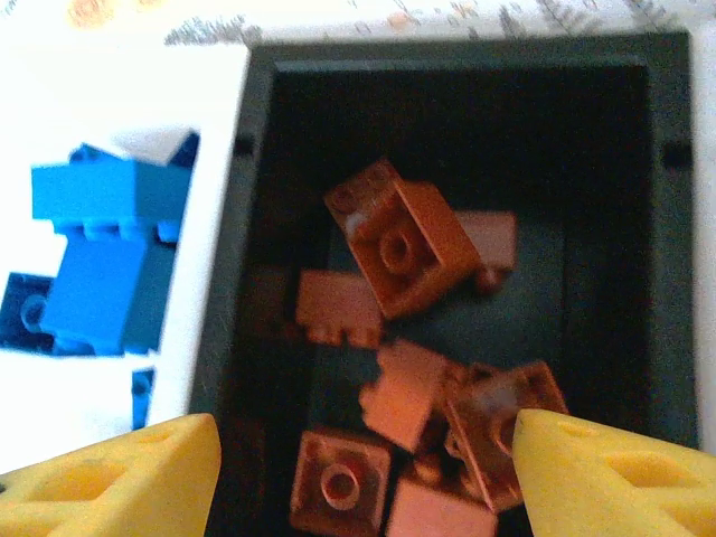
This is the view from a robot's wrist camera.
By my estimate, the black tray at pixel (252, 168) is 12 centimeters from the camera.
The side-to-side move that centers the gripper on the black tray at pixel (252, 168) is 3 centimeters left.
In the end effector frame, the vertical misalignment between the approach axis and the black tray at pixel (252, 168) is 5 centimeters up.
